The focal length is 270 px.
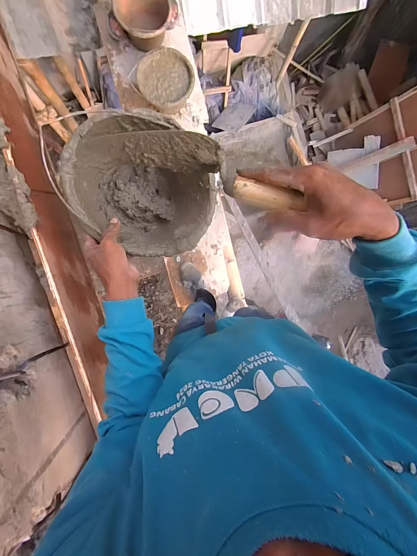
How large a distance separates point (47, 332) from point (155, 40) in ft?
4.54

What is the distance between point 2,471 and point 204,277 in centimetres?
107.1

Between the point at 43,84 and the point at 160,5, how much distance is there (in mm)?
1384

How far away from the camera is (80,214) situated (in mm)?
424

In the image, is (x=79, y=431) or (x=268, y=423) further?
(x=79, y=431)

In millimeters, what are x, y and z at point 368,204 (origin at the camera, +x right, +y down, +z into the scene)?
(156, -72, 268)

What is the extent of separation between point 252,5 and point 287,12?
0.715 ft

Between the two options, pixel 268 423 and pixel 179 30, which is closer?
pixel 268 423

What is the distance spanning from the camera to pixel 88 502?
0.769ft

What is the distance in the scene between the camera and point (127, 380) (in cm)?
39.1

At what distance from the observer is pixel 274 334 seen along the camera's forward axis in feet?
1.36

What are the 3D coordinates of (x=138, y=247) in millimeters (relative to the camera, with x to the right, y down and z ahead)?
(-117, -52, 460)

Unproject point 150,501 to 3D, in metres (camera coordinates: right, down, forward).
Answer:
(-0.044, 0.169, 0.208)

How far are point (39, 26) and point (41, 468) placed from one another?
7.238 feet

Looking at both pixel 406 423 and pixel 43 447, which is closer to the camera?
pixel 406 423

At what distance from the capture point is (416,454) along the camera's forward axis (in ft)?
0.61

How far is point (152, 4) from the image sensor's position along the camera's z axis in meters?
1.13

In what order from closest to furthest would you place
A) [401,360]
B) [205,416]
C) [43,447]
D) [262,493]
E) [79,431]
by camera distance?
[262,493], [205,416], [401,360], [43,447], [79,431]

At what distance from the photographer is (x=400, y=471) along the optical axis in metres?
0.18

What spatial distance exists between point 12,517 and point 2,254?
1.277ft

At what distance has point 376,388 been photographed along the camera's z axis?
0.849ft

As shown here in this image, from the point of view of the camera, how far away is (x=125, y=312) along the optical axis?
0.41 metres

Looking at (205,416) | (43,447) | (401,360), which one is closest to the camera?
(205,416)
